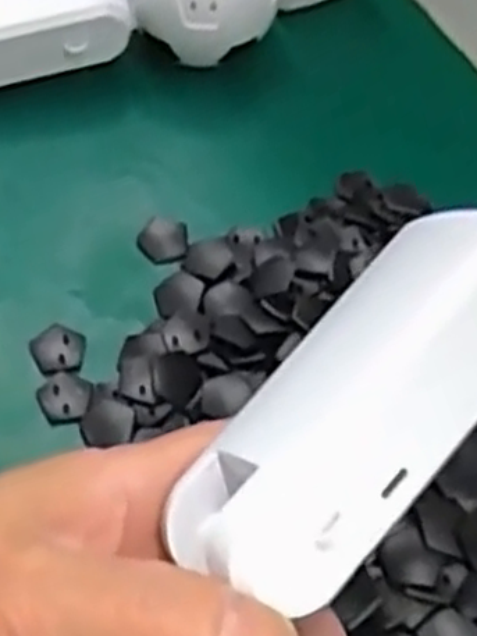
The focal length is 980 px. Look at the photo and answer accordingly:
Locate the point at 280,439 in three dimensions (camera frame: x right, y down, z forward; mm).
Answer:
(9, 27, 220)

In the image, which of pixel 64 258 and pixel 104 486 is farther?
pixel 64 258

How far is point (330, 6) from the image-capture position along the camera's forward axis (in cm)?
45.5

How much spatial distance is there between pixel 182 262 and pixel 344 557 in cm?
18.1

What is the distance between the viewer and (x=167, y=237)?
37.4cm

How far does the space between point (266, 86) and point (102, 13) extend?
0.079 meters

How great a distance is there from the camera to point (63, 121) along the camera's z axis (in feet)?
1.327

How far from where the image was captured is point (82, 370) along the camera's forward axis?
33.7cm

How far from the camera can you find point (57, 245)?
368 millimetres

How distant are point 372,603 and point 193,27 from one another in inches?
9.30

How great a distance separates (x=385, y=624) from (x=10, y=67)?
25.6 cm

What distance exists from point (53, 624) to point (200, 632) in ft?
0.094

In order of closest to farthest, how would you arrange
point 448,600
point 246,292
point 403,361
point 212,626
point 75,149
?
point 212,626, point 403,361, point 448,600, point 246,292, point 75,149

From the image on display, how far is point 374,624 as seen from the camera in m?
0.287

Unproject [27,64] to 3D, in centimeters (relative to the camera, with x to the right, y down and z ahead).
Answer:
(-8.6, -10.2, 39.3)

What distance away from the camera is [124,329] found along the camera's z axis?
35.0cm

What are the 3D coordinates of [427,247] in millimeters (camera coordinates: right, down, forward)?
(45, -17, 243)

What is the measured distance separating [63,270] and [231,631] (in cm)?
19.8

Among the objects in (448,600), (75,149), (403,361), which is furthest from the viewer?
(75,149)

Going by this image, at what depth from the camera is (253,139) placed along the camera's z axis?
412 millimetres

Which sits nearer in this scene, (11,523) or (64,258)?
(11,523)

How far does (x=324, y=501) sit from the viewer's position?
207 mm
